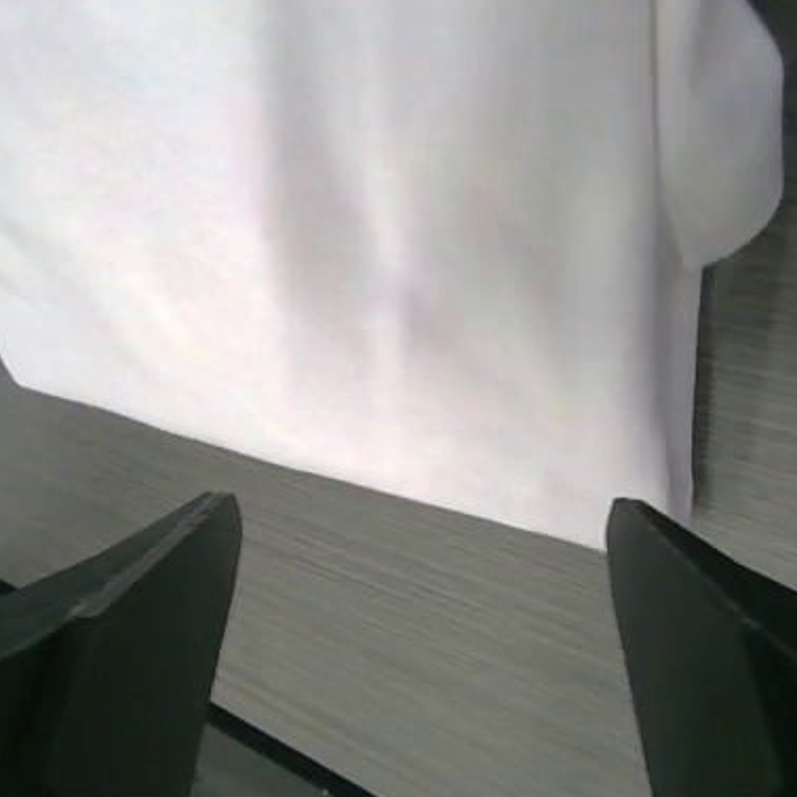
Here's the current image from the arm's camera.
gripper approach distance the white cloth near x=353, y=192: 7 centimeters
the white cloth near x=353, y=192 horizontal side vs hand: Left
